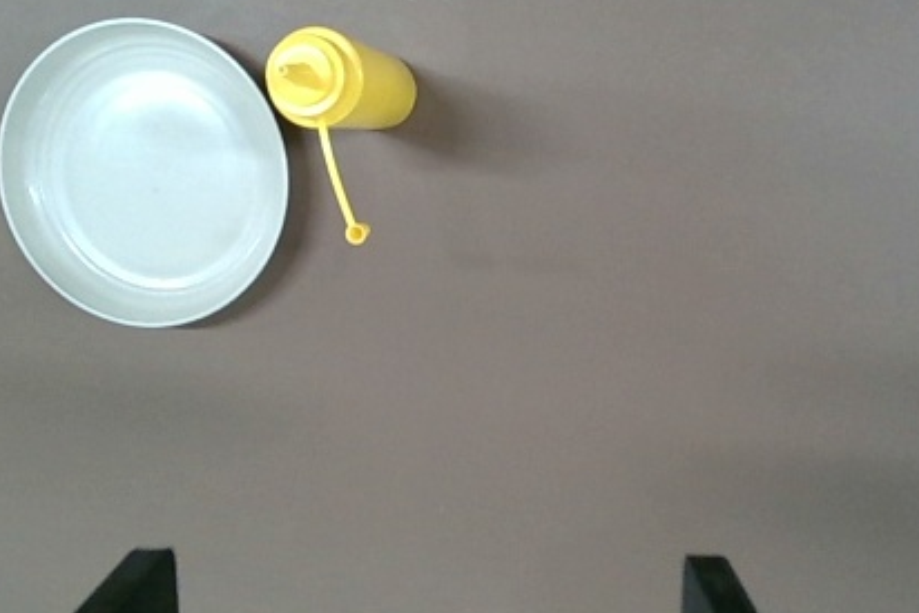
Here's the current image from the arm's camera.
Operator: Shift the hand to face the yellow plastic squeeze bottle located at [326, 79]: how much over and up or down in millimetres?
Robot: left by 66; up by 116
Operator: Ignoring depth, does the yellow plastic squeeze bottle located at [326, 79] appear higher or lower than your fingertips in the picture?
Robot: higher
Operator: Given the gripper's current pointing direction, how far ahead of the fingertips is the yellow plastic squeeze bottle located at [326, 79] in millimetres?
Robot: 259
